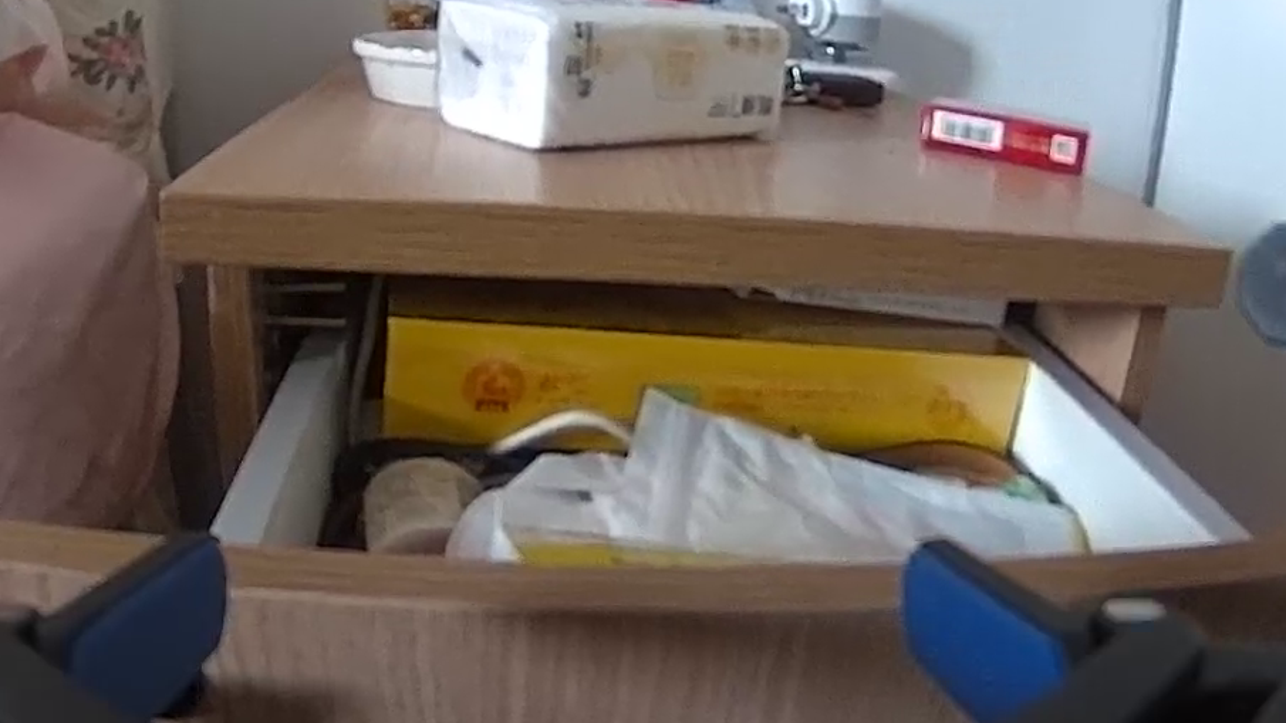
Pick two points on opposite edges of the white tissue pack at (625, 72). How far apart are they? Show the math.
True size ~ 15.6 cm
Endpoints: (439, 72), (783, 72)
Size in the image = 783 - 439 = 344 px
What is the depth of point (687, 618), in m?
0.184
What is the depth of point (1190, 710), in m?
0.076
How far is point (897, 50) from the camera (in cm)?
79.9
